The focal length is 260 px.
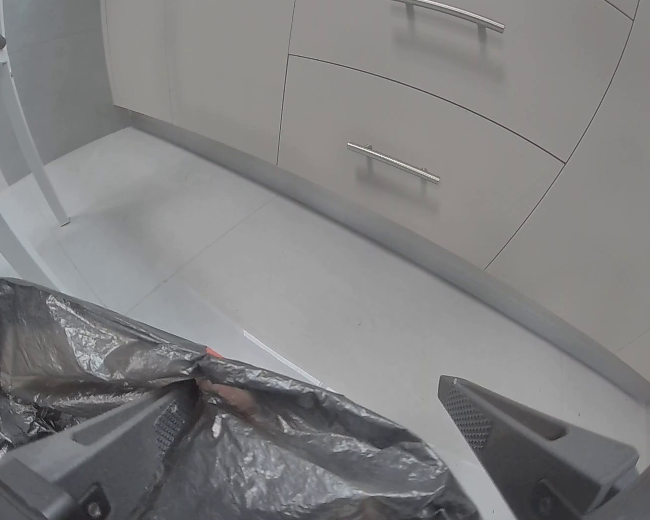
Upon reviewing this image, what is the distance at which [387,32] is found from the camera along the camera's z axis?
271mm

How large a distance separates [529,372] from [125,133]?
4.668 feet

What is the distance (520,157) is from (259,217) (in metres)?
0.504

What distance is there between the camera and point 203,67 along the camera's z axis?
0.433 meters

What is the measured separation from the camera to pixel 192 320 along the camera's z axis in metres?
0.376

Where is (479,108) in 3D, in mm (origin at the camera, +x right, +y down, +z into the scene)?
(209, -199, 280)

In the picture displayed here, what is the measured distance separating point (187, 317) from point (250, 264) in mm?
153

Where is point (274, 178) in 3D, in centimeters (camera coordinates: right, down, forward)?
(-12.7, -20.5, 61.7)

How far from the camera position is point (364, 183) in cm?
44.2

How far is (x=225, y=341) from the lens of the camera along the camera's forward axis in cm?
36.6

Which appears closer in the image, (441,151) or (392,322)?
(441,151)

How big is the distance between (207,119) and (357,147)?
0.393 metres

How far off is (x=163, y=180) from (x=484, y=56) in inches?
29.02

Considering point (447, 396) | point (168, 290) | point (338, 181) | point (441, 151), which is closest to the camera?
point (447, 396)

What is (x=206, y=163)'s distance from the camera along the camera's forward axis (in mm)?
683

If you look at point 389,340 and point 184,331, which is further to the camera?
point 389,340

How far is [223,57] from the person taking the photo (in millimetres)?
400

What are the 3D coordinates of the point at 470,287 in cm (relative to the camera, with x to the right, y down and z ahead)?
(31.9, 6.1, 51.9)

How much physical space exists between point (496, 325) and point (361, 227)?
0.371m

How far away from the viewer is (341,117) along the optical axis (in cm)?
38.7

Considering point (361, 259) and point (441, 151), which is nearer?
point (441, 151)

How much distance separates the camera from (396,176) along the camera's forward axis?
404 mm

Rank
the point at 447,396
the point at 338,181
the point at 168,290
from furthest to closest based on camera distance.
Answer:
1. the point at 338,181
2. the point at 168,290
3. the point at 447,396
